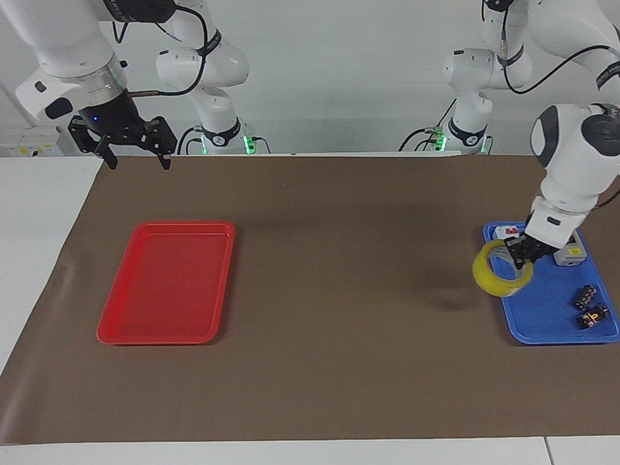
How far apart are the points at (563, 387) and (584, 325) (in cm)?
16.1
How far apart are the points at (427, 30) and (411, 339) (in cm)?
124.4
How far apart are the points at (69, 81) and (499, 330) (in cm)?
91.8
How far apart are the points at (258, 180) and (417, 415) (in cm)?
76.5
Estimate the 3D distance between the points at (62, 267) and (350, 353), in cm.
75.0
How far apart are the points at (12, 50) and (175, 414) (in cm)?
162.5
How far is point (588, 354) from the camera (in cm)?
89.1
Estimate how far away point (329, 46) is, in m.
1.605
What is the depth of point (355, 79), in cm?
173.6
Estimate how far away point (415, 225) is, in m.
1.096
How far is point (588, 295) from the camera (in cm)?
94.8
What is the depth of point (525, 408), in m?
0.820
